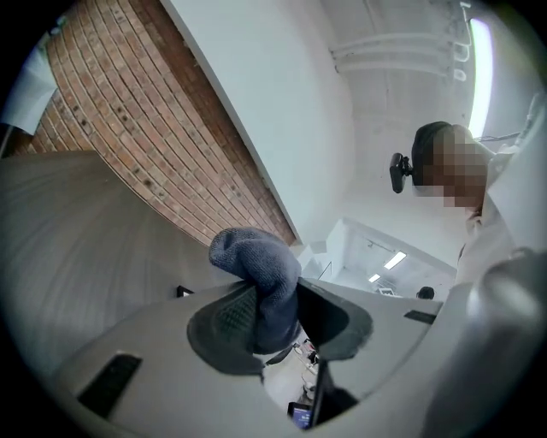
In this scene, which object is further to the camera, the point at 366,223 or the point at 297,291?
the point at 366,223

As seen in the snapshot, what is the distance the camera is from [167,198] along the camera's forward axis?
0.61 meters

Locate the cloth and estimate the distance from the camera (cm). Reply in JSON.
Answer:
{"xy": [260, 282], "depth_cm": 9.2}

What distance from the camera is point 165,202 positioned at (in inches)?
23.78

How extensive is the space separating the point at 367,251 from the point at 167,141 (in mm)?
4663

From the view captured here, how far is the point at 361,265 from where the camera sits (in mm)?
4204

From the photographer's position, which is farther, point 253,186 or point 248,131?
point 253,186

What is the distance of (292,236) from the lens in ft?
5.47

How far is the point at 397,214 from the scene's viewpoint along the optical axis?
56.67 inches

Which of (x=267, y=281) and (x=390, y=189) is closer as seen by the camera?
(x=267, y=281)

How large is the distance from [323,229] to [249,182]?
1.22 m

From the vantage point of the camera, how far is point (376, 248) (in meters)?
3.02

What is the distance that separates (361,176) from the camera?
211.8cm

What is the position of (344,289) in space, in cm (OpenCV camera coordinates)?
(4.7, 5.0, 7.6)

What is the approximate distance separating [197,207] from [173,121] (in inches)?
20.39

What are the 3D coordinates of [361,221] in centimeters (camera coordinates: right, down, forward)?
(120.1, 6.4, 162.1)

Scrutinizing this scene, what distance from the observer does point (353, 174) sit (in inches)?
82.05

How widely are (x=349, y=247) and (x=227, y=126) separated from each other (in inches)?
181.86
